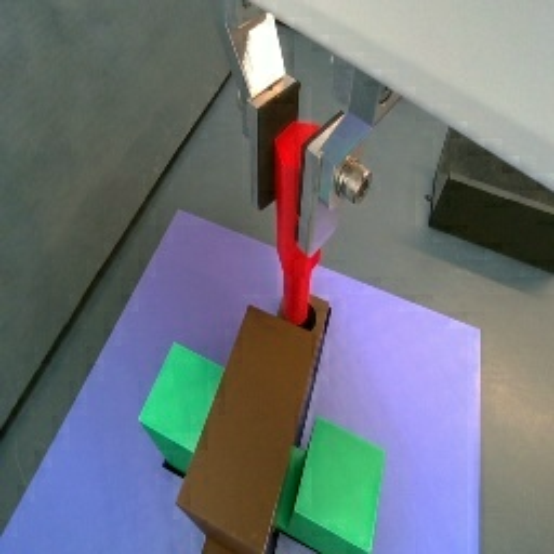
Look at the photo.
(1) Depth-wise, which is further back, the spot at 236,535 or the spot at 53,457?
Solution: It would be the spot at 53,457.
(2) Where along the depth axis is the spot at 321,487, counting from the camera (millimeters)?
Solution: 133 mm or so.
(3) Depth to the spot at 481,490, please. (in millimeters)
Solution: Somewhere near 233 mm.
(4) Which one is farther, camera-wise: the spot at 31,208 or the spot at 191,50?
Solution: It would be the spot at 191,50.
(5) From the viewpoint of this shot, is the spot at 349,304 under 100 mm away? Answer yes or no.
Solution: no
